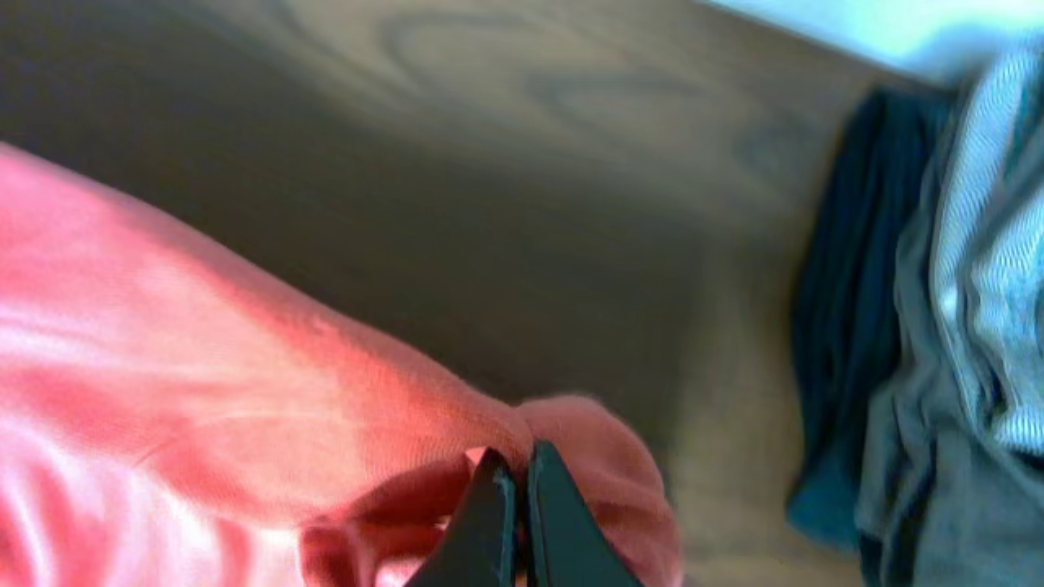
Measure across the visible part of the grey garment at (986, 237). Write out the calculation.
Actual span ≈ 16.0 cm
Endpoints: (986, 72), (986, 428)
Span in pixels = 428 - 72 = 356 px
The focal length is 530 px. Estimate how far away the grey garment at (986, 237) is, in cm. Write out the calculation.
Depth = focal length · actual span / span in pixels = 530 · 16.0 / 356 = 23.8 cm
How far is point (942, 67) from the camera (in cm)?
33.2
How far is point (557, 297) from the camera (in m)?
0.314
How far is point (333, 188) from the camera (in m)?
0.325
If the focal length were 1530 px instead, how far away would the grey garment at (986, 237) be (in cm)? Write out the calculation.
Depth = focal length · actual span / span in pixels = 1530 · 16.0 / 356 = 68.8 cm
